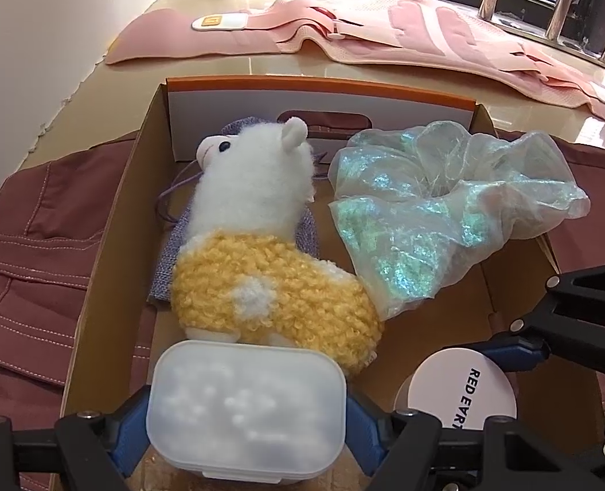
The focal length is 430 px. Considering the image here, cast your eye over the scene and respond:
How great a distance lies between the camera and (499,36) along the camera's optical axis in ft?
1.789

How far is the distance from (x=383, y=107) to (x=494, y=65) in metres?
0.306

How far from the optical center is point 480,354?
0.182m

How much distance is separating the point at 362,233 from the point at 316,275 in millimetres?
30

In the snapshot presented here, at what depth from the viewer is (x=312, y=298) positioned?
0.614 feet

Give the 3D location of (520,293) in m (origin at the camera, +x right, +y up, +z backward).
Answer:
(0.130, -0.025, -0.230)

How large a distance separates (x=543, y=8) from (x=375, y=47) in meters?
0.462

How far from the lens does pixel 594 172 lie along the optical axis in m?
0.370

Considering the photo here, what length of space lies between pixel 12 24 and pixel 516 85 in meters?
0.528

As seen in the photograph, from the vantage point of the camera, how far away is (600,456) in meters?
0.098

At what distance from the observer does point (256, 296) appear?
0.598 feet

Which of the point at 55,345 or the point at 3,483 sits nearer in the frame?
the point at 3,483

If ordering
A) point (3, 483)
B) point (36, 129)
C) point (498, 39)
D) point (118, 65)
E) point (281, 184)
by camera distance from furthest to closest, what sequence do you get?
1. point (498, 39)
2. point (118, 65)
3. point (36, 129)
4. point (281, 184)
5. point (3, 483)

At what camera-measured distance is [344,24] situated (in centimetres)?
48.7

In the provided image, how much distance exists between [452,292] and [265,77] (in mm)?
185

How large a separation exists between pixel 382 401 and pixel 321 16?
1.501 ft

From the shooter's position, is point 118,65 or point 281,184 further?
point 118,65

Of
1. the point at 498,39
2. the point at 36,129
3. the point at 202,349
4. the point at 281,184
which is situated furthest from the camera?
the point at 498,39

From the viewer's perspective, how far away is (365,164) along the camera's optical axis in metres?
0.221

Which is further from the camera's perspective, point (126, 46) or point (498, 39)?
point (498, 39)

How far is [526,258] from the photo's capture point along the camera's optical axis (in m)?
0.225

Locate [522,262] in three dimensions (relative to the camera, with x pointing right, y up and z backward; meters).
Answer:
(0.130, -0.007, -0.230)

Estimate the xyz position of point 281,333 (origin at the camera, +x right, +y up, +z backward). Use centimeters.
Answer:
(-0.9, -3.9, -18.6)
